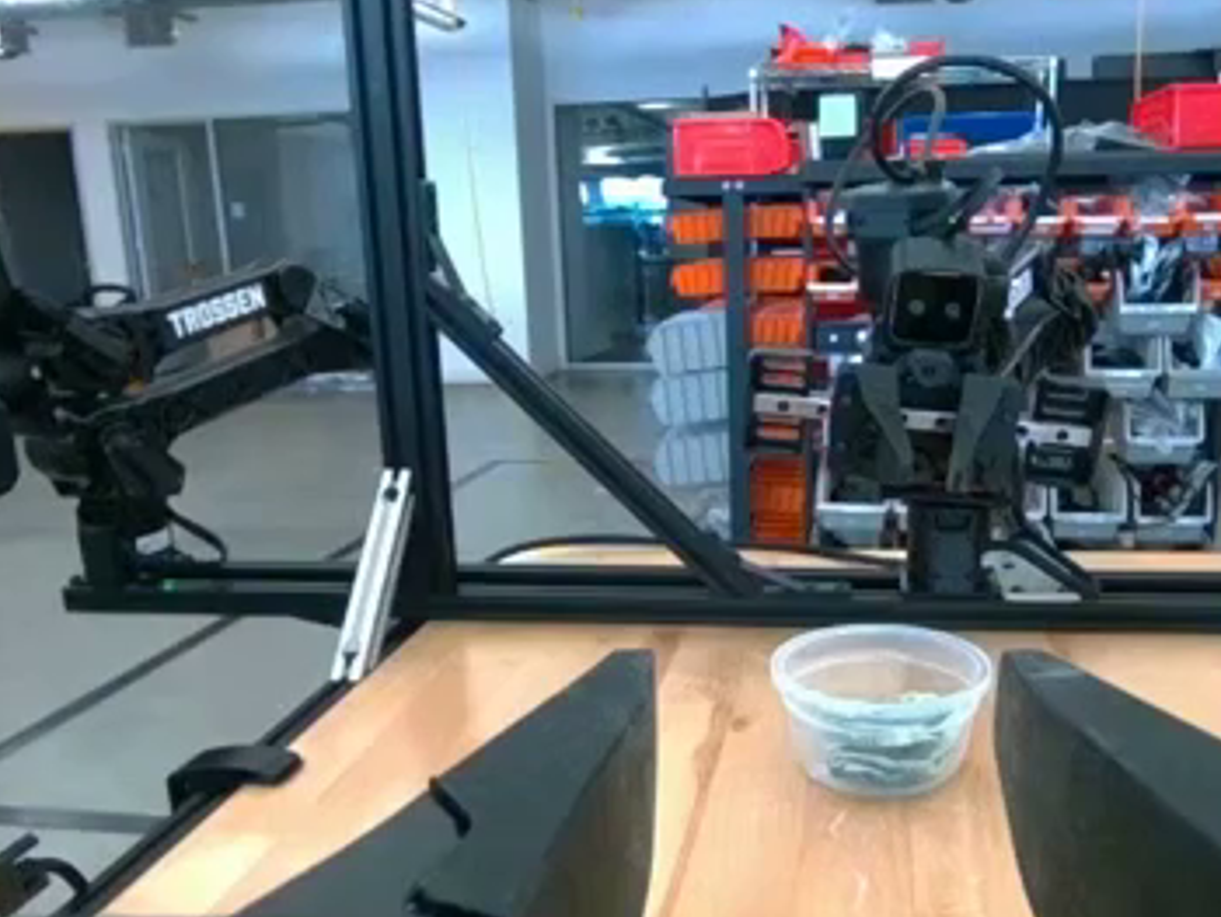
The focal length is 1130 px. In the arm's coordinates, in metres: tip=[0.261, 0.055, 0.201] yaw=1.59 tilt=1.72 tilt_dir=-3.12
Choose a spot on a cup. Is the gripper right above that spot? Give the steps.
Cup: pixel (884, 709)
Where the gripper would land: below the image
Error right in the image ~ 0.056 m
Error up in the image ~ 0.363 m
Image right, in the arm's axes = (cos(yaw), sin(yaw)) = (cos(1.59), sin(1.59)) = (-0.019, 1.000)
Image up, in the arm's axes = (-sin(yaw), cos(yaw)) = (-1.000, -0.019)
Move = error right * image right + error up * image up = 0.056 * (-0.019, 1.000) + 0.363 * (-1.000, -0.019) = (-0.364, 0.049) m
Target = tip + move = (0.261, 0.055) + (-0.364, 0.049) = (-0.103, 0.104) m
Distance to move = sqrt((-0.364)**2 + 0.049**2) = 0.367 m
Lined up (within 0.02 m)? 0.367 >= 0.02, so no
